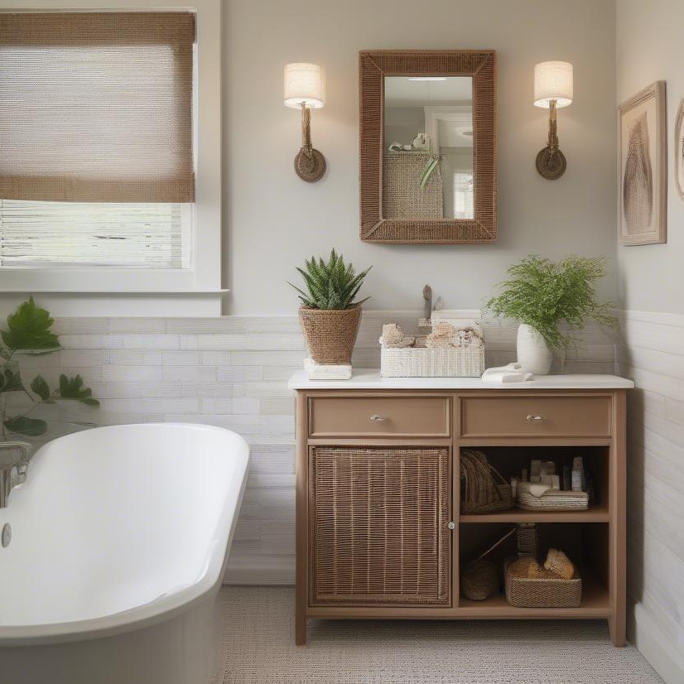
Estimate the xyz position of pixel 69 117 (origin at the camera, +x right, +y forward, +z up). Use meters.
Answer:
(-1.08, 3.01, 0.90)

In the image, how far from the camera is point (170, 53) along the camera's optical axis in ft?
9.86

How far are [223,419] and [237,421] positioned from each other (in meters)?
0.06

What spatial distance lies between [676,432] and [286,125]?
6.11ft

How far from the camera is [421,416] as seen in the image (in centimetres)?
260

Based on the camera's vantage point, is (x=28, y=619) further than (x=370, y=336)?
No

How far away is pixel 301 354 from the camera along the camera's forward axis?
308 centimetres

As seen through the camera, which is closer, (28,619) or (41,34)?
(28,619)

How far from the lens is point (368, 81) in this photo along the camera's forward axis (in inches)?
115

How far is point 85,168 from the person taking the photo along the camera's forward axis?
302 cm

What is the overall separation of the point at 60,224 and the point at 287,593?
1.76 metres

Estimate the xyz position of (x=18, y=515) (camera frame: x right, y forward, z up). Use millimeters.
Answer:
(-1002, 2371, -538)

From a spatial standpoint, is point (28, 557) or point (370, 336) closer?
point (28, 557)

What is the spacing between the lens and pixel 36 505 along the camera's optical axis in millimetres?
2504

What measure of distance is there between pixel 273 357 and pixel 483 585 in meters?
1.20

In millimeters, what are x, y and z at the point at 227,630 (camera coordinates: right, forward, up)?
(-414, 2745, -1044)

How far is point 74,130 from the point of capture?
301 cm

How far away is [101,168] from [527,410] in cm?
190

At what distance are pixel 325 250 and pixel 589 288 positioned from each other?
105 cm

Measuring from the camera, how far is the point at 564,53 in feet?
9.71

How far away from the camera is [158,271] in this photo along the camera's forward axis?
3.07 m
